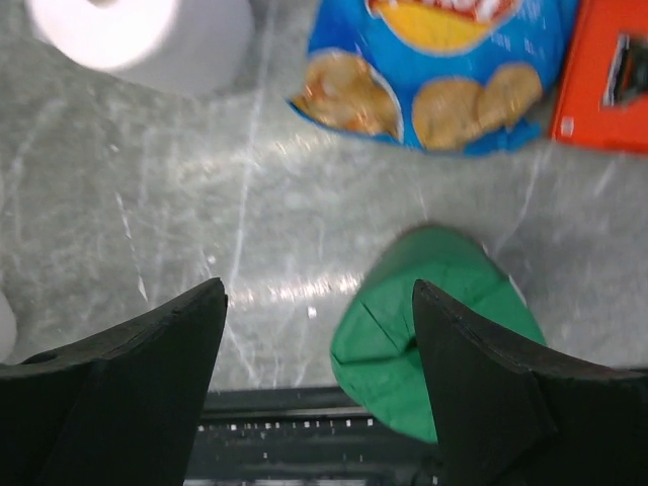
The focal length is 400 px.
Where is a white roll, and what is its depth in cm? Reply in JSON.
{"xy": [174, 46], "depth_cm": 25.4}
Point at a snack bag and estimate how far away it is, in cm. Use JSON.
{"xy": [428, 75], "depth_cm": 28.2}
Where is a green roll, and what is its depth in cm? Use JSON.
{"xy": [375, 351], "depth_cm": 23.1}
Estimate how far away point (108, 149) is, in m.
0.380
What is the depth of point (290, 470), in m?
0.395
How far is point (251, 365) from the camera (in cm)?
38.6
